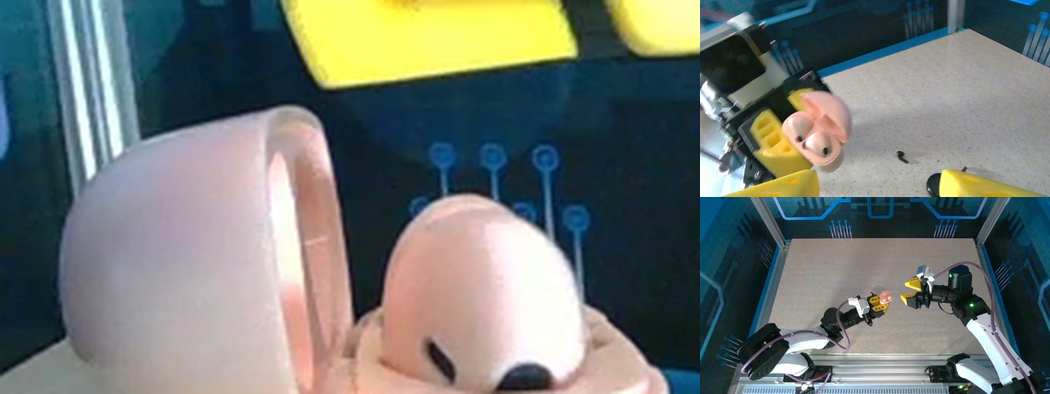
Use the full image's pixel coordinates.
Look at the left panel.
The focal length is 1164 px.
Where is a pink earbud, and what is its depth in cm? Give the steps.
Pixel: (487, 291)
Opposite edges: (388, 272), (587, 326)
Span in pixels = sqrt((587 - 388)^2 + (326 - 272)^2) = 206 px
True span ≈ 1.3 cm
Depth = focal length * true span / span in pixels = 1164 * 1.3 / 206 = 7.3 cm
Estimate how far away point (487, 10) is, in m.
0.191
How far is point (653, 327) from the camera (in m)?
0.734
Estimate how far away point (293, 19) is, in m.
0.164
